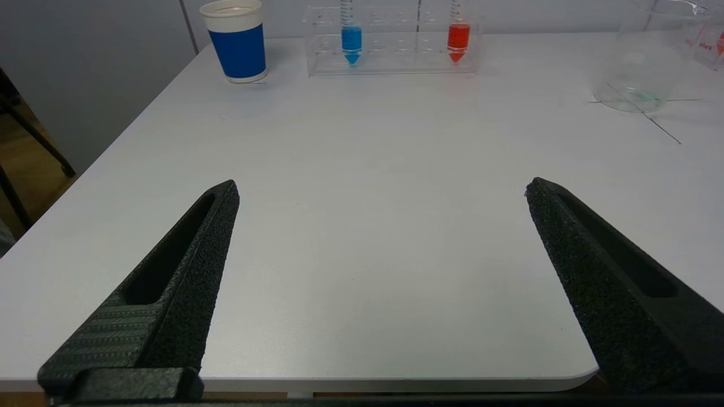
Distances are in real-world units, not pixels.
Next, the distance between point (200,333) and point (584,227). About 100 millimetres, straight-line.
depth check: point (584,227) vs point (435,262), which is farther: That's point (435,262).
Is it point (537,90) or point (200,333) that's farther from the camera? Point (537,90) sits farther back.
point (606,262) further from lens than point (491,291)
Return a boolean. false
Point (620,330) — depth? I'd say 76 millimetres.
